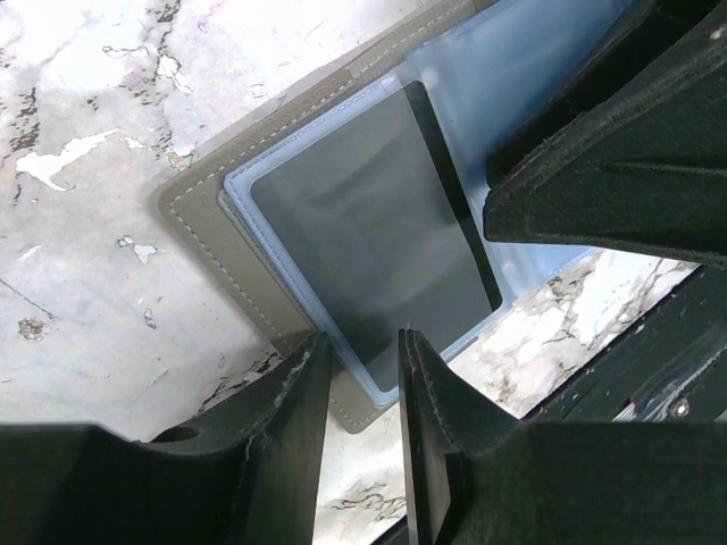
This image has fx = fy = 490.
**How far is the surface at (294, 483) from me, looking through this camera?**
roughly 88 millimeters

**distance camera the surface at (57, 167)**
roughly 112 millimeters

**Please estimate how far the surface at (561, 302) lies from the surface at (56, 349).**
roughly 176 millimeters

**The surface at (306, 192) is how far from the camera?**
roughly 132 millimeters

